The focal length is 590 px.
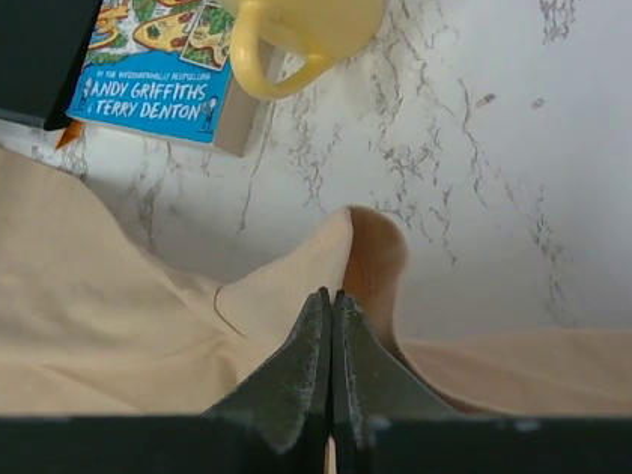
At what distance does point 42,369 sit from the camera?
39.6 centimetres

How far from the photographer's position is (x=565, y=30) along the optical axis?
28.9 centimetres

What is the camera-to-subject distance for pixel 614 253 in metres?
0.265

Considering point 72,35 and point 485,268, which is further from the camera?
point 72,35

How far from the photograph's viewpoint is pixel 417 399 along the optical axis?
0.276ft

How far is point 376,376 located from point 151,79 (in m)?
0.317

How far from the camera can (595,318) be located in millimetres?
265

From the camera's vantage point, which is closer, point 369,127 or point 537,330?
point 537,330

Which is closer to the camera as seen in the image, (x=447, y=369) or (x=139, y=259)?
(x=447, y=369)

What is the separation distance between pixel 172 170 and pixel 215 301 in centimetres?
10.7

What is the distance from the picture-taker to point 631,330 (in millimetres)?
249

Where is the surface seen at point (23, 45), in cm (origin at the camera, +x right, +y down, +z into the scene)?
(-20.4, -13.3, 41.4)

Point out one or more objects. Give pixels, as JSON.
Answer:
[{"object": "tan cloth", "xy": [367, 249]}]

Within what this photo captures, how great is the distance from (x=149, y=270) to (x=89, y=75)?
0.137m

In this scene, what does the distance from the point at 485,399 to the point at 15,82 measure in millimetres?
364

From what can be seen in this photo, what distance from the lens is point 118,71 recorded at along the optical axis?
0.380m

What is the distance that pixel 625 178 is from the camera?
268 mm

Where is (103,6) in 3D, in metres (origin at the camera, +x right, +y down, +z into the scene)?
(-0.142, -0.154, 0.395)
